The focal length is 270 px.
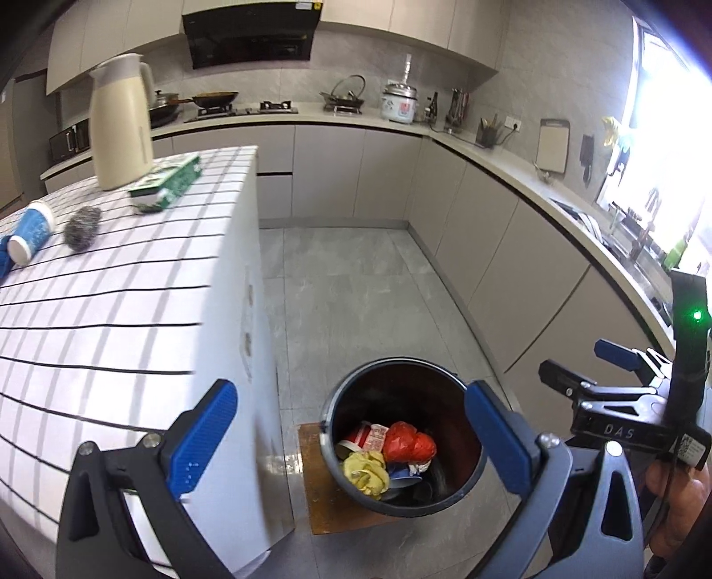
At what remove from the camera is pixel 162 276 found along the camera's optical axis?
195 mm

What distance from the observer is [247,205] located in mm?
409

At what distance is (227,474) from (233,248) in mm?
244

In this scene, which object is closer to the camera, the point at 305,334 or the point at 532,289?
the point at 532,289

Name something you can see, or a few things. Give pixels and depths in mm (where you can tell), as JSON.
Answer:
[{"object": "red bag", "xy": [406, 446], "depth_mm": 407}, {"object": "cream jug", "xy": [119, 129]}, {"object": "steel scourer", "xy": [82, 224]}, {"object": "yellow crumpled wad", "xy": [365, 467], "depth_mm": 385}, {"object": "island", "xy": [111, 312]}, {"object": "green box", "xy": [167, 183], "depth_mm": 263}]

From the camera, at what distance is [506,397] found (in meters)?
1.067

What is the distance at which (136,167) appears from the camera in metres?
0.334

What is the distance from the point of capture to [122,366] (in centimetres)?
13.2

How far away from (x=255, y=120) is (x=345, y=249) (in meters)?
0.999

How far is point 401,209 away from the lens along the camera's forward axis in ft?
6.113

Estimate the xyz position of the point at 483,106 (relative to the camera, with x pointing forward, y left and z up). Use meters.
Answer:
(1.505, -1.056, 1.537)

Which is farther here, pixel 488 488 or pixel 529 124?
pixel 529 124

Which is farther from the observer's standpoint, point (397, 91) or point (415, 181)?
point (415, 181)

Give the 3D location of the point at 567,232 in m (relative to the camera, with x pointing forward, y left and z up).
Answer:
(0.698, -0.767, 0.251)

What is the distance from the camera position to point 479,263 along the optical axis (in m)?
1.229

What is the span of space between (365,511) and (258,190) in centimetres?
171.7

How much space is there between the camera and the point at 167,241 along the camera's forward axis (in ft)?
0.757

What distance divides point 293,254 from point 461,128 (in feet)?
5.650
